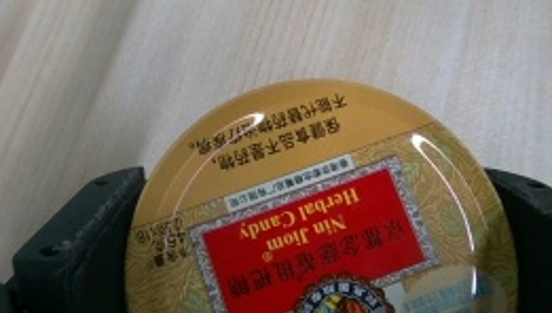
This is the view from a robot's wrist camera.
### Find a round gold candy tin and give the pixel.
column 320, row 263

### What distance separates the surface at column 381, row 28 from the camera? No need to be exact.
About 126mm.

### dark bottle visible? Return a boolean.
false

### Distance of the surface at column 364, row 104 from the lens? No need to be exact.
It's 81mm away.

